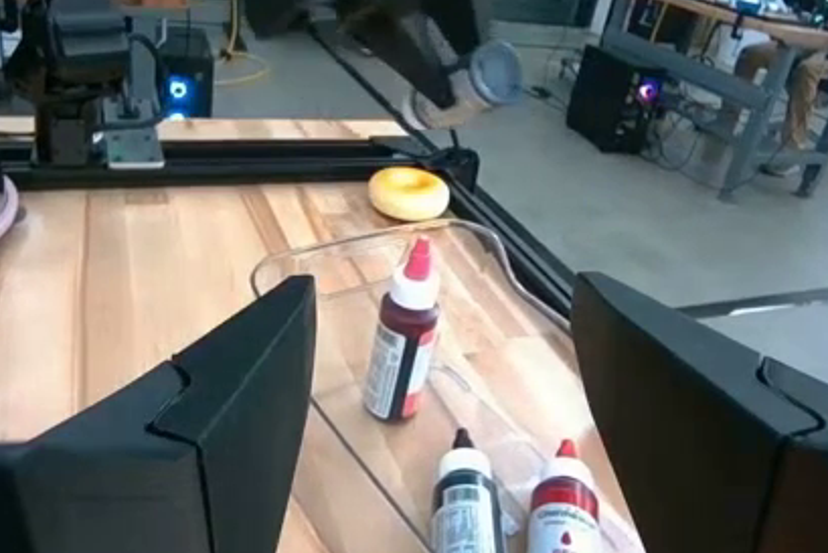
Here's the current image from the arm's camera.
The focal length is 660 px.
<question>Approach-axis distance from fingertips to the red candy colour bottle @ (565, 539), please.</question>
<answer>14.4 centimetres</answer>
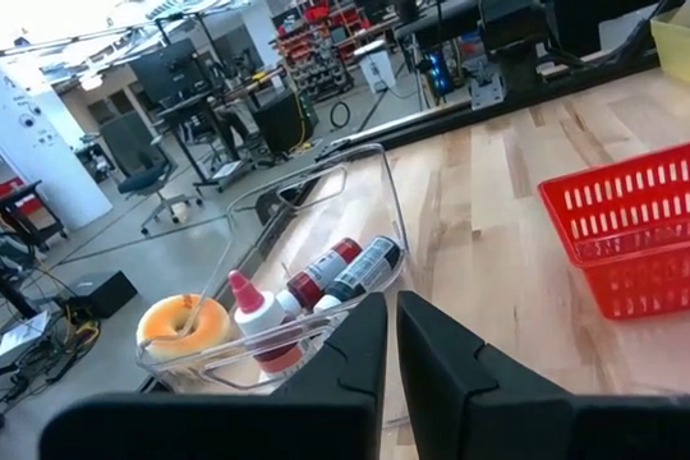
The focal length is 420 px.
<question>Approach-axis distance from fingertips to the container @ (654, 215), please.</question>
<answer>19.7 centimetres</answer>
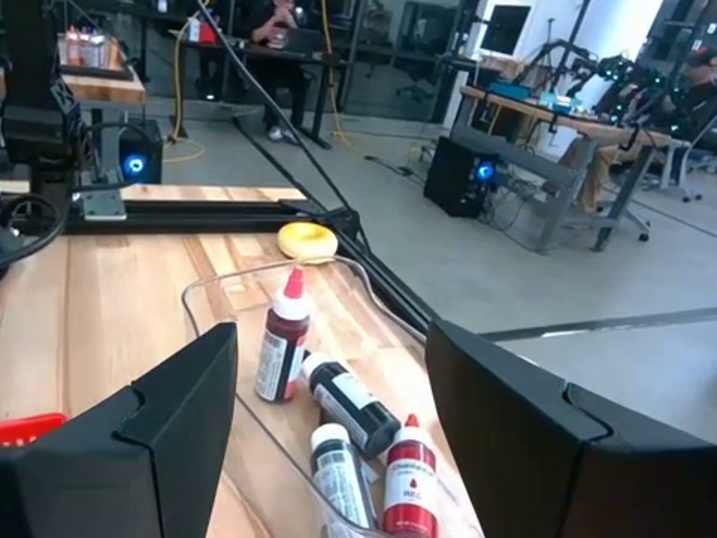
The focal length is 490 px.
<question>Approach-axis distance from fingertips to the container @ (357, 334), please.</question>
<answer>37.4 centimetres</answer>
